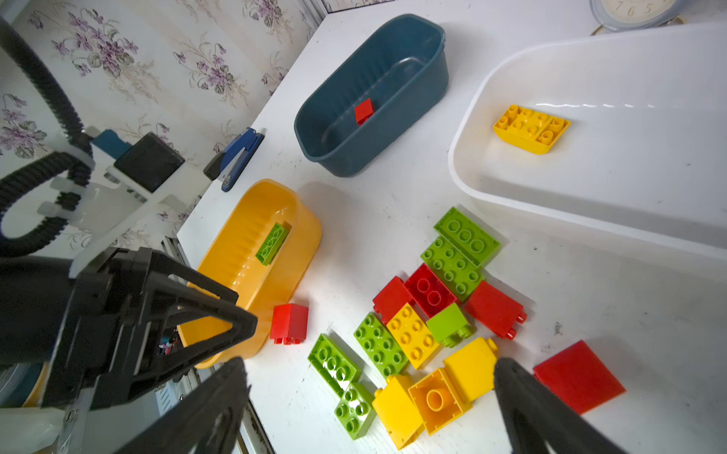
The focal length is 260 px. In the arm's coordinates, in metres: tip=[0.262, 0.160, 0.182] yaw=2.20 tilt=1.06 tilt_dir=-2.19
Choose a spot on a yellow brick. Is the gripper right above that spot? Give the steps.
Yellow brick: at (470, 364)
Spot straight below the gripper: (454, 372)
Offset right in the picture ~ 0.013 m
Offset up in the picture ~ 0.004 m
Picture right, in the arm's axes = (cos(yaw), sin(yaw)) = (cos(2.20), sin(2.20)) = (-0.589, 0.808)
Picture up, in the arm's axes = (-sin(yaw), cos(yaw)) = (-0.808, -0.589)
Move = offset right * picture right + offset up * picture up = 0.013 * (-0.589, 0.808) + 0.004 * (-0.808, -0.589) = (-0.011, 0.008) m
Target = tip + move = (0.262, 0.160) + (-0.011, 0.008) = (0.251, 0.168) m
Distance to move = sqrt((-0.011)**2 + 0.008**2) = 0.014 m
Lined up (within 0.02 m)? 0.014 < 0.02, so yes
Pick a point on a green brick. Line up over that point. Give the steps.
Green brick: at (372, 335)
Spot straight below the gripper: (454, 372)
Offset right in the picture ~ -0.087 m
Offset up in the picture ~ 0.034 m
Picture right, in the arm's axes = (cos(yaw), sin(yaw)) = (cos(2.20), sin(2.20)) = (-0.589, 0.808)
Picture up, in the arm's axes = (-sin(yaw), cos(yaw)) = (-0.808, -0.589)
Move = offset right * picture right + offset up * picture up = -0.087 * (-0.589, 0.808) + 0.034 * (-0.808, -0.589) = (0.024, -0.090) m
Target = tip + move = (0.262, 0.160) + (0.024, -0.090) = (0.286, 0.070) m
Distance to move = sqrt(0.024**2 + (-0.090)**2) = 0.093 m
Lined up to begin with (within 0.02 m)? 0.093 >= 0.02, so no
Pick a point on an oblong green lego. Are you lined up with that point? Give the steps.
Oblong green lego: at (450, 265)
Spot straight below the gripper: (454, 372)
Offset right in the picture ~ 0.006 m
Offset up in the picture ~ 0.090 m
Picture right, in the arm's axes = (cos(yaw), sin(yaw)) = (cos(2.20), sin(2.20)) = (-0.589, 0.808)
Picture up, in the arm's axes = (-sin(yaw), cos(yaw)) = (-0.808, -0.589)
Move = offset right * picture right + offset up * picture up = 0.006 * (-0.589, 0.808) + 0.090 * (-0.808, -0.589) = (-0.076, -0.048) m
Target = tip + move = (0.262, 0.160) + (-0.076, -0.048) = (0.186, 0.112) m
Distance to move = sqrt((-0.076)**2 + (-0.048)**2) = 0.090 m
Lined up (within 0.02 m)? 0.090 >= 0.02, so no
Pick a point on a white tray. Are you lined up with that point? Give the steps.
White tray: at (624, 190)
Spot straight below the gripper: (454, 372)
Offset right in the picture ~ 0.160 m
Offset up in the picture ~ 0.127 m
Picture right, in the arm's axes = (cos(yaw), sin(yaw)) = (cos(2.20), sin(2.20)) = (-0.589, 0.808)
Picture up, in the arm's axes = (-sin(yaw), cos(yaw)) = (-0.808, -0.589)
Move = offset right * picture right + offset up * picture up = 0.160 * (-0.589, 0.808) + 0.127 * (-0.808, -0.589) = (-0.197, 0.054) m
Target = tip + move = (0.262, 0.160) + (-0.197, 0.054) = (0.065, 0.214) m
Distance to move = sqrt((-0.197)**2 + 0.054**2) = 0.204 m
Lined up (within 0.02 m)? 0.204 >= 0.02, so no
